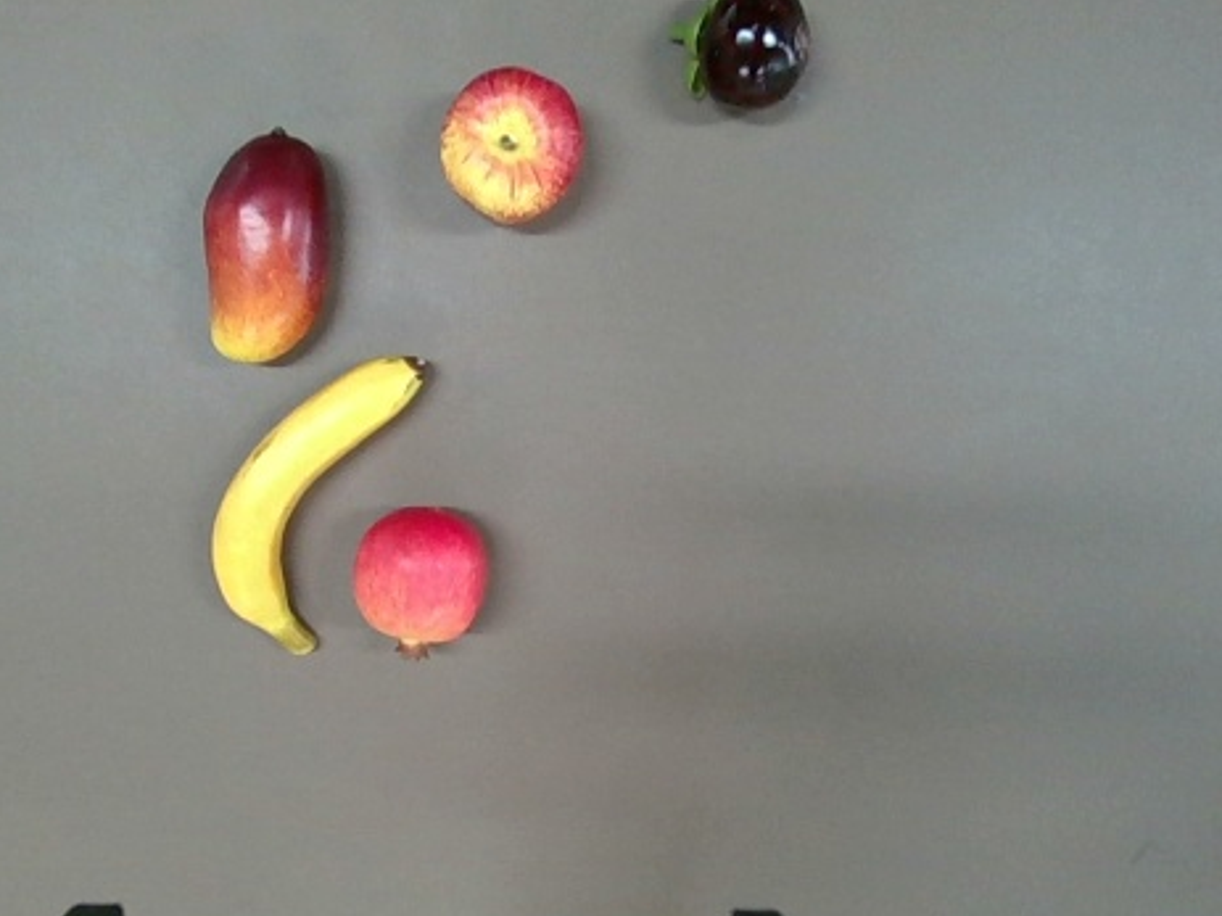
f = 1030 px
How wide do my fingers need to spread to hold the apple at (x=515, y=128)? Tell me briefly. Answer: I'd say 71 mm.
